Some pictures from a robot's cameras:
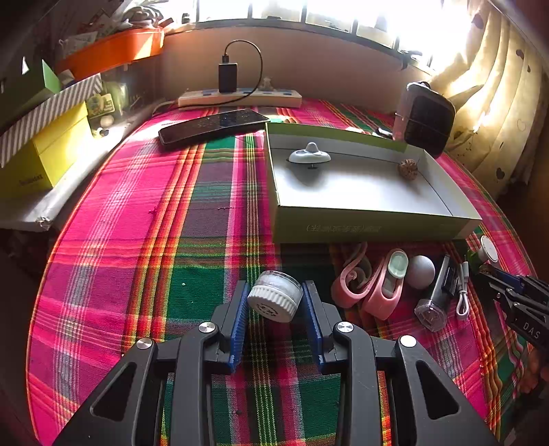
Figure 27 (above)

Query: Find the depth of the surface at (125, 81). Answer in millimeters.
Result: Roughly 279 millimetres.
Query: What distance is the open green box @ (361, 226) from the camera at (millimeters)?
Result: Roughly 141 millimetres.
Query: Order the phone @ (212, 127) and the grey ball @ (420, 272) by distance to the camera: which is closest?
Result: The grey ball.
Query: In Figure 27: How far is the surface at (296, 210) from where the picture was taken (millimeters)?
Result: Roughly 127 millimetres.
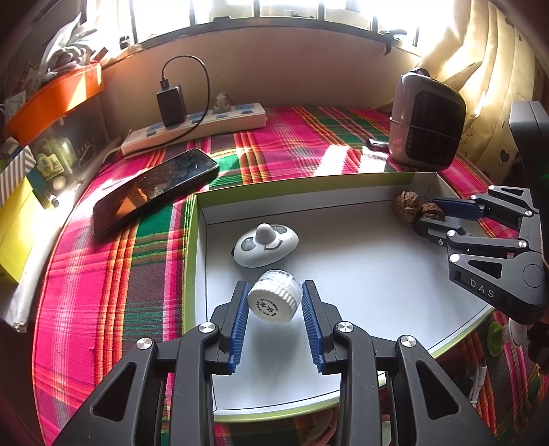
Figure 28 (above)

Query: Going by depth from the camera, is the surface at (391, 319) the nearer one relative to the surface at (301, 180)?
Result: Yes.
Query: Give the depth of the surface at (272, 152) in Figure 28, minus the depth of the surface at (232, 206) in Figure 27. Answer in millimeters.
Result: 75 millimetres.
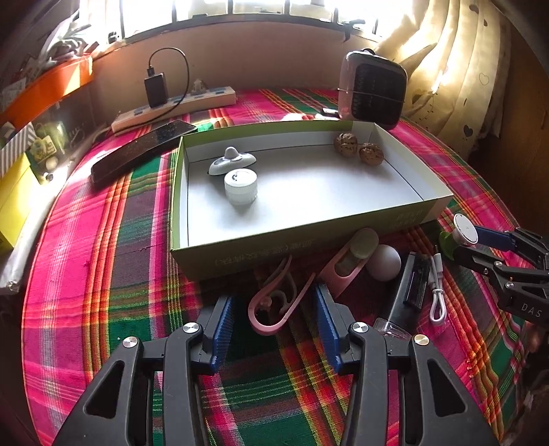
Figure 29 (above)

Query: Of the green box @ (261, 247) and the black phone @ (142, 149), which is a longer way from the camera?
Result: The black phone.
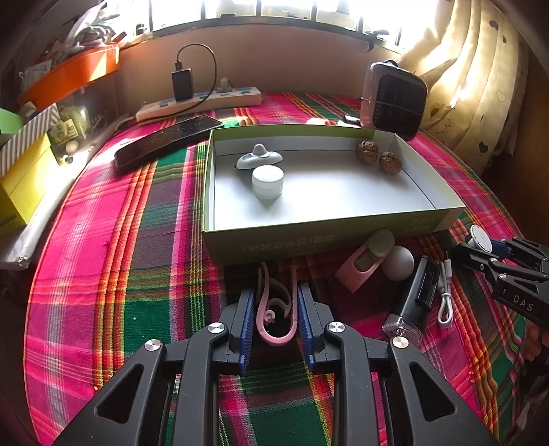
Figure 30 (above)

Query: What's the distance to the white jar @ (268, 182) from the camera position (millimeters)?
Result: Roughly 166 millimetres.
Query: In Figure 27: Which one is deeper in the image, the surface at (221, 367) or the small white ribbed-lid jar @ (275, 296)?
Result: The small white ribbed-lid jar @ (275, 296).
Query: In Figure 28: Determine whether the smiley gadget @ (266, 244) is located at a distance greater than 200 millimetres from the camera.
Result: No.
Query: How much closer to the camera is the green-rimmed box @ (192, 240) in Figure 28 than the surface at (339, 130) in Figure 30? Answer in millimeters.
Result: 96 millimetres.
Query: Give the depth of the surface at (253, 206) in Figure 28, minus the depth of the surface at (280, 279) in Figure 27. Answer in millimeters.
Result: 60 millimetres.
